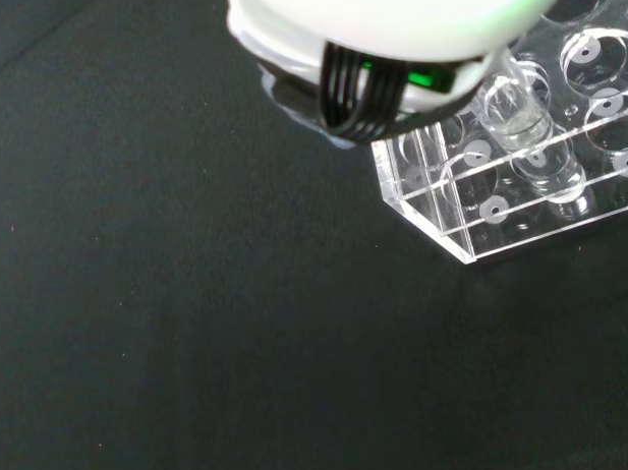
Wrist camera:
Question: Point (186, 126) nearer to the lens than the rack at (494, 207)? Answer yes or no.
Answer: No

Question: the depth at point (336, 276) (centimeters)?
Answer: 26.4 centimeters

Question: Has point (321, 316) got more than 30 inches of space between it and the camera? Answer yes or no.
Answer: No

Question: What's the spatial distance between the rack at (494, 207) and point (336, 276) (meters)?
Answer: 0.071 meters

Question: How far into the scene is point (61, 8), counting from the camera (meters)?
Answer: 0.437 meters

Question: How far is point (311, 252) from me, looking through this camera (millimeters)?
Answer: 274 millimeters

